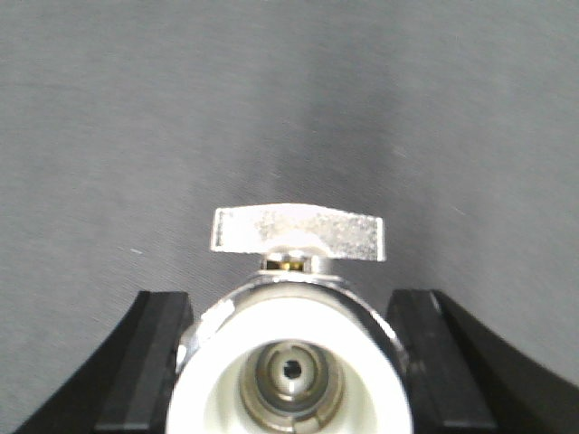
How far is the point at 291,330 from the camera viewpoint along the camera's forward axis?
9.3 cm

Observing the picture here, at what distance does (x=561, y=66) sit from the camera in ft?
0.978

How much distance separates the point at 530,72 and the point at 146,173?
26.2 centimetres

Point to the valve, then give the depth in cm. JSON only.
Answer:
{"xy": [289, 362], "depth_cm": 11.3}

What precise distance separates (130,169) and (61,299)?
9.1 centimetres

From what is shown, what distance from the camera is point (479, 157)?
0.287 m

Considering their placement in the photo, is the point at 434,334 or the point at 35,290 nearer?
the point at 434,334

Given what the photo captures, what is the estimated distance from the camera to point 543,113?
0.292m

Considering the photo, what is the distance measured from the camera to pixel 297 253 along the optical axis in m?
0.118

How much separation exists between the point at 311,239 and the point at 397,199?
17.4 cm

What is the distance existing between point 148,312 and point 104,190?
20.8cm

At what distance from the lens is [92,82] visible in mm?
305

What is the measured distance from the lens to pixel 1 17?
0.315m

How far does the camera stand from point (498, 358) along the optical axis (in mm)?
86

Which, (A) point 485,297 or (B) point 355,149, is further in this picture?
(B) point 355,149

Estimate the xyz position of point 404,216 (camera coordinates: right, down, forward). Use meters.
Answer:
(0.073, 0.009, 0.281)

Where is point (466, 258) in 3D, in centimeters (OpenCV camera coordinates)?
(10.7, 3.4, 27.2)

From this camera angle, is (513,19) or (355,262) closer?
(355,262)
